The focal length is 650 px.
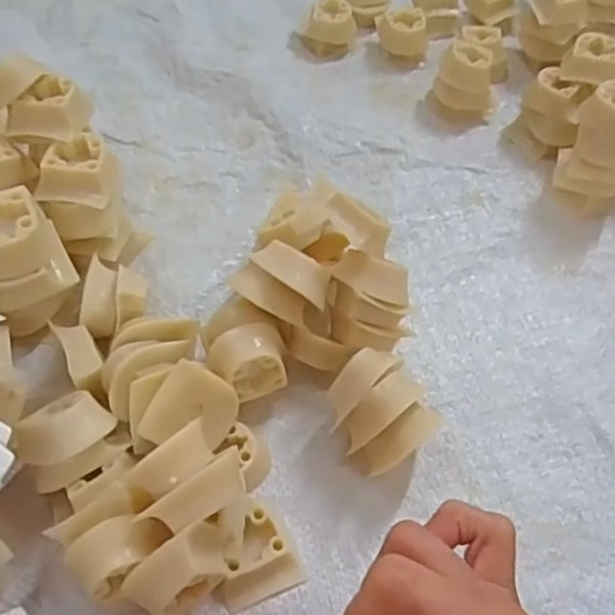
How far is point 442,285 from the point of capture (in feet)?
1.319

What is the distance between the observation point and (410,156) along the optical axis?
0.452 metres

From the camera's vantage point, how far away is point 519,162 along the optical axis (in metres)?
0.472

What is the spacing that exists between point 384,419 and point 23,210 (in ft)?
0.640

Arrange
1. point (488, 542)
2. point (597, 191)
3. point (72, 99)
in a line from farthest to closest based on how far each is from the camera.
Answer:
1. point (597, 191)
2. point (72, 99)
3. point (488, 542)

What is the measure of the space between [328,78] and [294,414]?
287 mm

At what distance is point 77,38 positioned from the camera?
51.0 centimetres

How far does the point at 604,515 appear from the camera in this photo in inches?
12.91

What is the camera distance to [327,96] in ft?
1.610

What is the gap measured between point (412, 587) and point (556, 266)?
28.8 cm

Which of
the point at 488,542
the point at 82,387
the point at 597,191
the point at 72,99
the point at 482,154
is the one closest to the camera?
the point at 488,542

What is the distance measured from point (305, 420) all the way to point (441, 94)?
27.4cm

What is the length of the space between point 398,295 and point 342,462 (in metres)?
0.091

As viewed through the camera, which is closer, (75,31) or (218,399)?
(218,399)

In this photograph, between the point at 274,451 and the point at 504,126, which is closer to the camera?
the point at 274,451

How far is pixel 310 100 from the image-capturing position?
48.4 centimetres

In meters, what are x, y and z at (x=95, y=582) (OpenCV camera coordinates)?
(-0.085, 0.111, 0.263)

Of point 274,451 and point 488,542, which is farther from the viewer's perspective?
point 274,451

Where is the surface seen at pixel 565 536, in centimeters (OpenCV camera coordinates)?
(12.8, 11.3, 32.1)

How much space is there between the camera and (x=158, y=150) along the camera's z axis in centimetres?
45.2

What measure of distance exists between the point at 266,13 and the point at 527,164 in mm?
257

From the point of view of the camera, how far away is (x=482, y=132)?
48.9cm

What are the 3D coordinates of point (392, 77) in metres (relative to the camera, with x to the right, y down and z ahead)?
(0.068, -0.184, 0.516)
